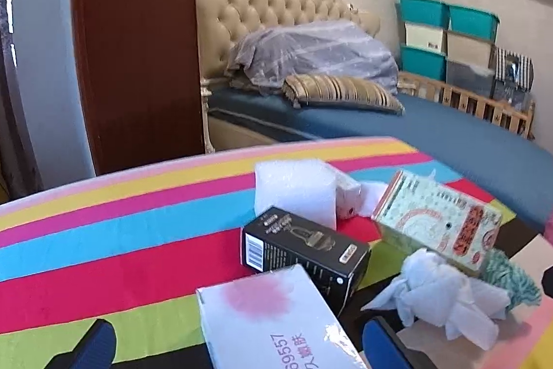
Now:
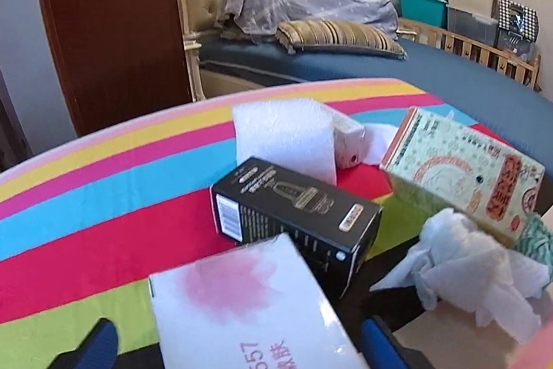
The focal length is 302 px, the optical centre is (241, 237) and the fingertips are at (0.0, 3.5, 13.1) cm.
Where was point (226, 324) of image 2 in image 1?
[260, 321]
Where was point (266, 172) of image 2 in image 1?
[284, 219]
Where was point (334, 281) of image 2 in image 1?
[334, 301]
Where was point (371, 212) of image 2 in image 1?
[363, 250]
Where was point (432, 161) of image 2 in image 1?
[412, 213]
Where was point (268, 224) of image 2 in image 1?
[286, 257]
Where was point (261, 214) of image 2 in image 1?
[281, 249]
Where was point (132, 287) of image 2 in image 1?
[171, 302]
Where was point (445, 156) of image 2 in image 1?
[422, 209]
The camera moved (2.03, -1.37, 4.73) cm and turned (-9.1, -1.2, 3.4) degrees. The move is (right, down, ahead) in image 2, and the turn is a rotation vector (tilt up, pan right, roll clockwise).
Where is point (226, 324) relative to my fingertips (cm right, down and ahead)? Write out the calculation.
Match in image 1: (260, 321)
Lens distortion: small
Corrected for the turn = (260, 321) rotated by (9.1, 1.2, -3.4) degrees = (269, 270)
Shift in y = 270 − 324 = -54 px
Pixels from centre = 270 − 237 = 33 px
Depth = (focal length × move down − pixels from centre × move ahead) / shift = (302 × (-1.37) − 33 × 4.73) / (-54) = (-413.74 − 156.09) / (-54) = -569.83 / (-54) = 10.6 cm
Right of the camera = (x − centre x) × depth / focal length = (226 − 241) × 10.6 / 302 = -0.5 cm
Down from the camera = (y − centre y) × depth / focal length = (324 − 237) × 10.6 / 302 = 3.1 cm
Offset = (right, down, depth) − fingertips = (-0.5, 3.1, 10.6) − (0.0, 3.5, 13.1) = (-0.5, -0.4, -2.5) cm
Would the fingertips close on that exact spot? yes
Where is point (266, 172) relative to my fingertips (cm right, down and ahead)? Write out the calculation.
Match in image 1: (284, 219)
Lens distortion: small
Corrected for the turn = (284, 219) rotated by (9.1, 1.2, -3.4) degrees = (289, 167)
Shift in x = 289 − 266 = 23 px
Pixels from centre = 289 − 241 = 48 px
Depth = (focal length × move right − pixels from centre × move ahead) / shift = (302 × 2.03 − 48 × 4.73) / 23 = (613.06 − 227.04) / 23 = 386.02 / 23 = 16.8 cm
Right of the camera = (x − centre x) × depth / focal length = (266 − 241) × 16.8 / 302 = 1.4 cm
Down from the camera = (y − centre y) × depth / focal length = (172 − 237) × 16.8 / 302 = -3.6 cm
Offset = (right, down, depth) − fingertips = (1.4, -3.6, 16.8) − (0.0, 3.5, 13.1) = (1.4, -7.1, 3.7) cm
Would the fingertips close on that exact spot? no
